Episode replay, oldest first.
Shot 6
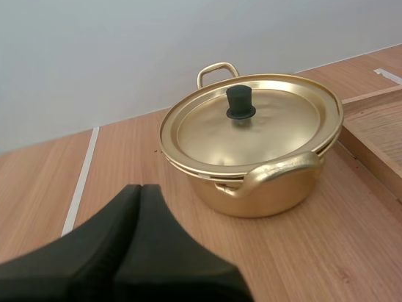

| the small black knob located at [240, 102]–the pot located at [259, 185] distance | 91 millimetres |
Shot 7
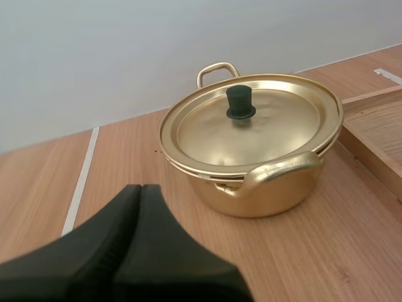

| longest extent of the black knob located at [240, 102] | 33 millimetres |
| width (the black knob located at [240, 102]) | 20 millimetres |
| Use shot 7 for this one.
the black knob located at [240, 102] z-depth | 258 millimetres |
